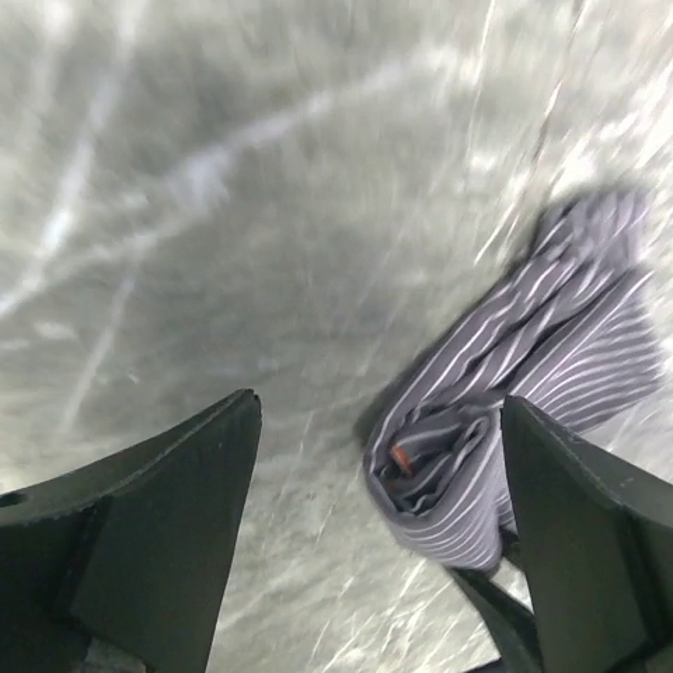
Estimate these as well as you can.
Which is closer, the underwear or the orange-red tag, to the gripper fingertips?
orange-red tag
